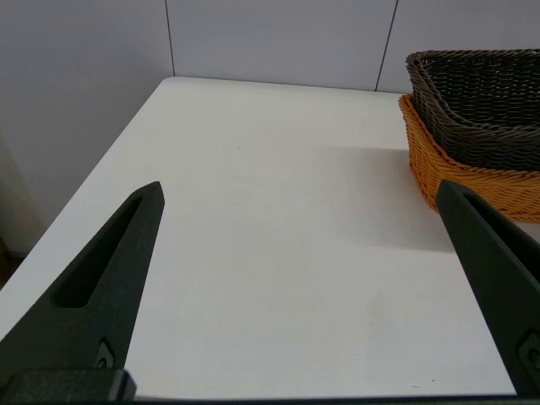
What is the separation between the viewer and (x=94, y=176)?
45.0 centimetres

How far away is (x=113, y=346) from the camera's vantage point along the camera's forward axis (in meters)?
0.081

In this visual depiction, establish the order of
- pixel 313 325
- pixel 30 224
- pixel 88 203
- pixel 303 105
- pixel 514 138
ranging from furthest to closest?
pixel 30 224, pixel 303 105, pixel 88 203, pixel 514 138, pixel 313 325

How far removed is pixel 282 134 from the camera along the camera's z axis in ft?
1.853

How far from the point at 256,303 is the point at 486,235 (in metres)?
0.254

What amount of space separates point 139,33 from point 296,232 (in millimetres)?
516

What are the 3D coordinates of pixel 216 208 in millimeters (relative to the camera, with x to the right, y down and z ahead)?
(-62, 7, 422)

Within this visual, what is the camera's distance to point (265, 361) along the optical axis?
0.284 m

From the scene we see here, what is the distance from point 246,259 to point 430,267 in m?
0.190

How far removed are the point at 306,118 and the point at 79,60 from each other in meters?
0.464

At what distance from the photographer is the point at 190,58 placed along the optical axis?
0.700 m

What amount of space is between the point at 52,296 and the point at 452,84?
536mm

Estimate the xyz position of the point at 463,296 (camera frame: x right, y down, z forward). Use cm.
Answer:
(18.8, 9.1, 34.6)

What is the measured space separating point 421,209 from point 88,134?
0.721 m

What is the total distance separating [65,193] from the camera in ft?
3.083

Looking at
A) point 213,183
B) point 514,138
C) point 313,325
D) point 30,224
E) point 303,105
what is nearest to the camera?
point 313,325

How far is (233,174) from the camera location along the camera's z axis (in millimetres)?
476

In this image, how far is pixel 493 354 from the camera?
298 mm

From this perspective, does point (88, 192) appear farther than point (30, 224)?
No

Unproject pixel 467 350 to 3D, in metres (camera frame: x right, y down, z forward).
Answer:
(0.168, 0.126, 0.301)

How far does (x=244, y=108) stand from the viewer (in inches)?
24.64

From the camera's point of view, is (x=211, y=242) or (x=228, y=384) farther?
(x=211, y=242)
